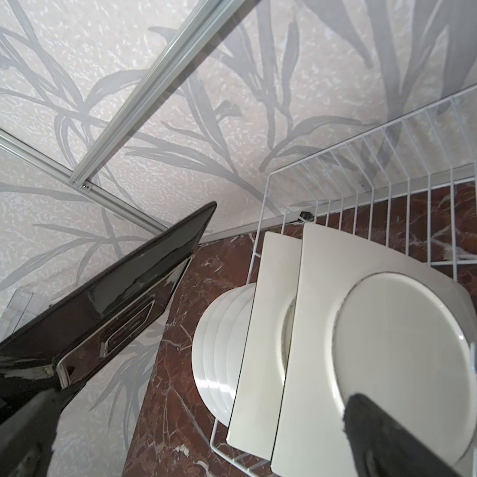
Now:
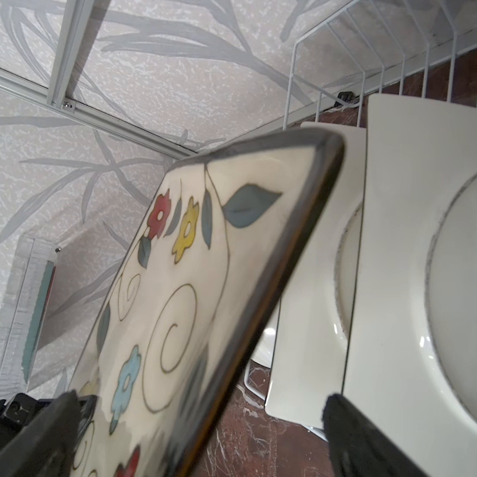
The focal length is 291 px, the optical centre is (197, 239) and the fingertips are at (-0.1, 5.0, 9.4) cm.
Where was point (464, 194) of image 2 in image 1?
[356, 289]
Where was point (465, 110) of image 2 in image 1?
[359, 240]
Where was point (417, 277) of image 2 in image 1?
[327, 336]
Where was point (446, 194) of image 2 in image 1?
[345, 287]
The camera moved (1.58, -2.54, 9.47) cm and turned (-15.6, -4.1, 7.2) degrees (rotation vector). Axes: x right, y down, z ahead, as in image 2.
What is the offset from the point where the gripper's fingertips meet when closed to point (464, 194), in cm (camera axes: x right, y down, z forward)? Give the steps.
Match in image 1: (356, 289)
Lens distortion: small
Corrected for the turn = (356, 289) rotated by (15.6, 4.1, -7.2) degrees = (384, 187)
Disparity in x = 384 - 464 = -80 px
Pixels from centre = 384 - 197 = 187 px
Depth = (focal length * move right - pixels from centre * move ahead) / disparity = (291 * 1.58 - 187 * 9.47) / (-80) = (459.78 - 1770.89) / (-80) = -1311.11 / (-80) = 16.4 cm
Right of the camera = (x - centre x) * depth / focal length = (464 - 197) * 16.4 / 291 = 15.0 cm
Down from the camera = (y - centre y) * depth / focal length = (194 - 239) * 16.4 / 291 = -2.5 cm
Offset = (right, down, depth) - fingertips = (15.0, -2.5, 16.4) - (-0.1, 5.0, 9.4) = (15.1, -7.5, 7.0) cm
Would closing now pinch that exact spot? no
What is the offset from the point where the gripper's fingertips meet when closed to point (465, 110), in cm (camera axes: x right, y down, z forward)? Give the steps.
Match in image 1: (359, 240)
Lens distortion: small
Corrected for the turn = (359, 240) rotated by (15.6, 4.1, -7.2) degrees = (390, 133)
Disparity in x = 390 - 465 = -75 px
Pixels from centre = 390 - 197 = 193 px
Depth = (focal length * move right - pixels from centre * move ahead) / disparity = (291 * 1.58 - 193 * 9.47) / (-75) = (459.78 - 1827.71) / (-75) = -1367.93 / (-75) = 18.2 cm
Right of the camera ≈ 16.8 cm
Down from the camera ≈ -7.7 cm
Offset = (right, down, depth) - fingertips = (16.8, -7.7, 18.2) - (-0.1, 5.0, 9.4) = (16.9, -12.7, 8.8) cm
Would closing now pinch that exact spot? no
